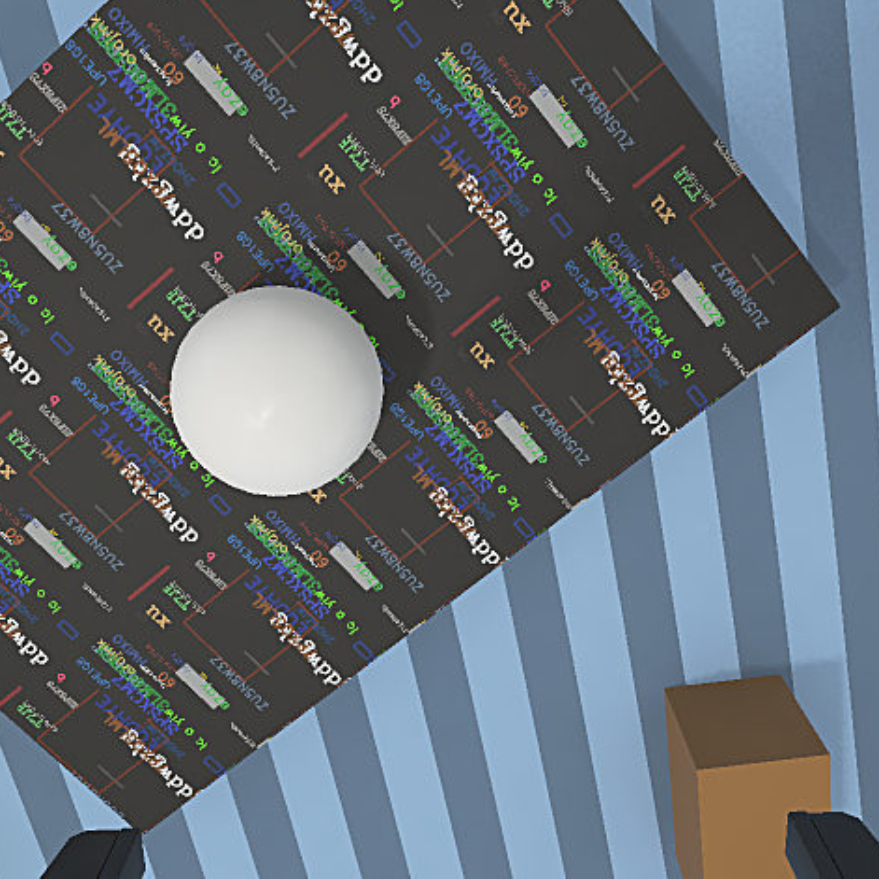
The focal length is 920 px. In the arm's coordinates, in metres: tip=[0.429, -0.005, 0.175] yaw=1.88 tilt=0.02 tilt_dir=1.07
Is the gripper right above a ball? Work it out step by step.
Ball: at (277, 390)
Spot straight below the gripper: (449, 464)
Gap right in the image ≈ -0.031 m
Gap up in the image ≈ 0.032 m
Image right, in the arm's axes = (cos(yaw), sin(yaw)) = (cos(1.88), sin(1.88)) = (-0.304, 0.953)
Image up, in the arm's axes = (-sin(yaw), cos(yaw)) = (-0.953, -0.304)
Move = gap right × image right + gap up × image up = -0.031 × (-0.304, 0.953) + 0.032 × (-0.953, -0.304) = (-0.021, -0.039) m
Goal = tip + move = (0.429, -0.005) + (-0.021, -0.039) = (0.408, -0.044) m
Length of the move = √((-0.021)² + (-0.039)²) = 0.044 m
Lined up (within 0.02 m)? 0.044 ≥ 0.02, so no
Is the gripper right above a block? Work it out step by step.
Block: at (741, 775)
Spot straight below the gripper: (449, 464)
Gap right in the image ≈ 0.068 m
Gap up in the image ≈ -0.075 m
Image right, in the arm's axes = (cos(yaw), sin(yaw)) = (cos(1.88), sin(1.88)) = (-0.304, 0.953)
Image up, in the arm's axes = (-sin(yaw), cos(yaw)) = (-0.953, -0.304)
Move = gap right × image right + gap up × image up = 0.068 × (-0.304, 0.953) + (-0.075) × (-0.953, -0.304) = (0.051, 0.088) m
Goal = tip + move = (0.429, -0.005) + (0.051, 0.088) = (0.480, 0.083) m
Length of the move = √(0.051² + 0.088²) = 0.102 m
Lined up (within 0.02 m)? 0.102 ≥ 0.02, so no
